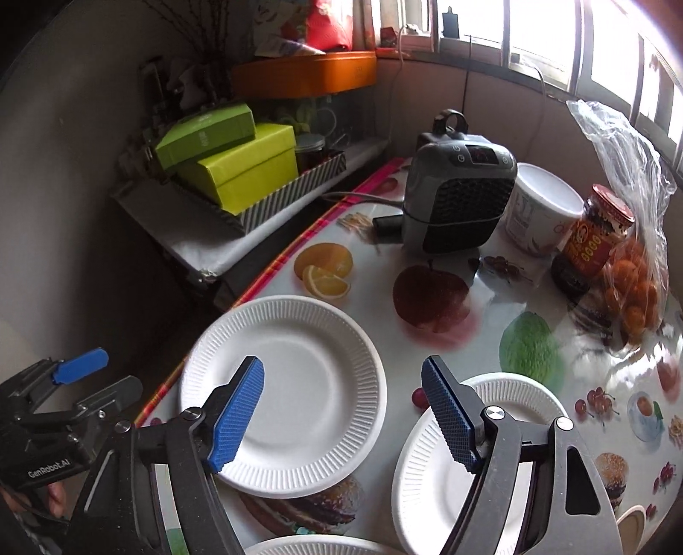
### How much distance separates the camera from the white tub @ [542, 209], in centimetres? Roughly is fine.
23 centimetres

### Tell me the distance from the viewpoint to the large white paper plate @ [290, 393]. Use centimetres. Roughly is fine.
21 centimetres

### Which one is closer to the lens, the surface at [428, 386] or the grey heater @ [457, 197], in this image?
the surface at [428, 386]

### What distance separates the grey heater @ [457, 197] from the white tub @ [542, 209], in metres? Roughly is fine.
0.13 metres

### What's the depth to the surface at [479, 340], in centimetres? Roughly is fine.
22 centimetres

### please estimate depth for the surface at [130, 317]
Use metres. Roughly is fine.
0.80 metres

